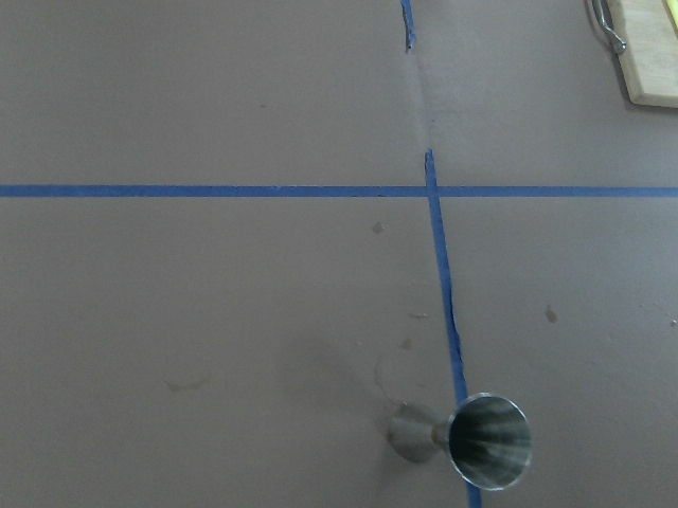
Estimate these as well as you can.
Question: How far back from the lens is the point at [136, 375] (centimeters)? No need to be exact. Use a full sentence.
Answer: The point at [136, 375] appears at a camera distance of 34cm.

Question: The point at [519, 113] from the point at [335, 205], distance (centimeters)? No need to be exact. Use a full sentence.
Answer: Measured point to point, the point at [519, 113] and the point at [335, 205] are 21cm apart.

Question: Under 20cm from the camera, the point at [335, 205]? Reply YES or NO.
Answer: NO

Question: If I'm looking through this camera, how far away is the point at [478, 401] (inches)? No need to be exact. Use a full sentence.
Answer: The camera is separated from the point at [478, 401] by 11in.

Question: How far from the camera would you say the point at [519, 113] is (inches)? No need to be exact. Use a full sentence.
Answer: The range from the camera to the point at [519, 113] is 19in.

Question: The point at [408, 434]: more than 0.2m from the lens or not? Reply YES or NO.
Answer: YES

